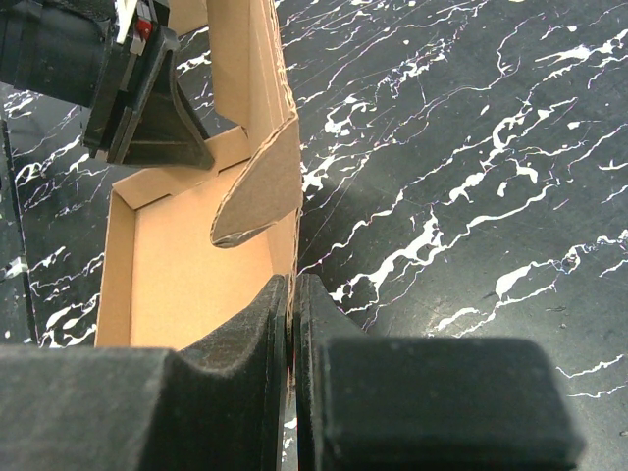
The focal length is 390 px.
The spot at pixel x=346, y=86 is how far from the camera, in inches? Maybe 13.3 inches.
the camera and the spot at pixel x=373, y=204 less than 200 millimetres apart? No.
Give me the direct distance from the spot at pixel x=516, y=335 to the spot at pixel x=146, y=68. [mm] 271 millimetres or so.
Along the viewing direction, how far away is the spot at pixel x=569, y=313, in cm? The depth is 22.0 centimetres.
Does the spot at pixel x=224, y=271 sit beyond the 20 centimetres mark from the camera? Yes.
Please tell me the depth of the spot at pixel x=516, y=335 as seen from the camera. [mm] Its depth is about 224 millimetres.
